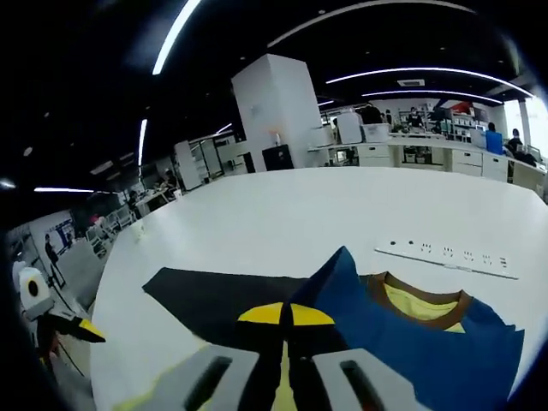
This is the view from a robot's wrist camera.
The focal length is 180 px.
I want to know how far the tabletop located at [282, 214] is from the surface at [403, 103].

~251.4 in

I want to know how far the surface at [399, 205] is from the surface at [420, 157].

~167.1 in

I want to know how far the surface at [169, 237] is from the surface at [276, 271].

~18.8 in

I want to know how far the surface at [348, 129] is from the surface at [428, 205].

~75.2 in

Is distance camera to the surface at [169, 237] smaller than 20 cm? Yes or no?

no

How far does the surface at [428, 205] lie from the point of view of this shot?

~13.3 in

